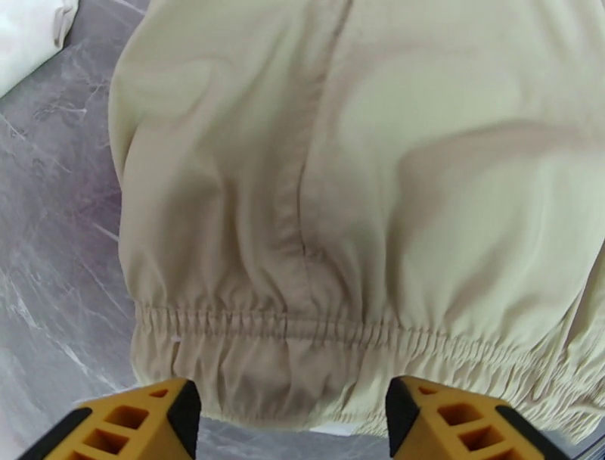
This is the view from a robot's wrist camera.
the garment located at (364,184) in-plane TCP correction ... 24 millimeters to the right, 49 millimeters up
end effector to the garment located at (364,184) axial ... 54 millimeters
